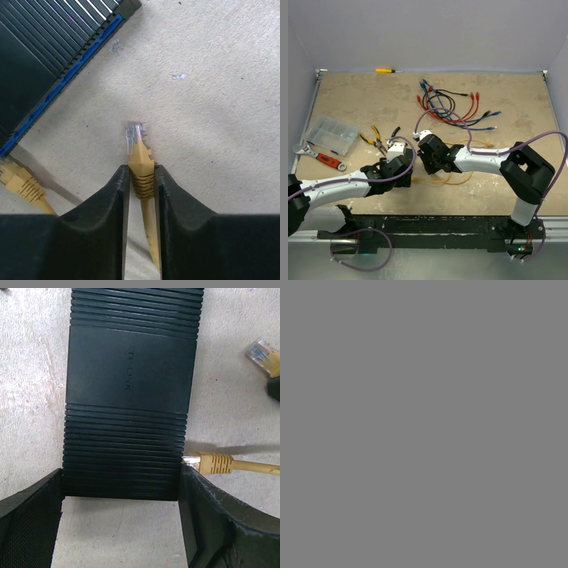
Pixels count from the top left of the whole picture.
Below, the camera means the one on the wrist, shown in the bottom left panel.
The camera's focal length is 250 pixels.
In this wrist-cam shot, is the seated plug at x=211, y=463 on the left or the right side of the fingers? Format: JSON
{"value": "right"}
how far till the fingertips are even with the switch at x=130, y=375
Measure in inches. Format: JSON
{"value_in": 1.0}
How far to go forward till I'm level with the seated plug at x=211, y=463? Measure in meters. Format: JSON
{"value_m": 0.005}
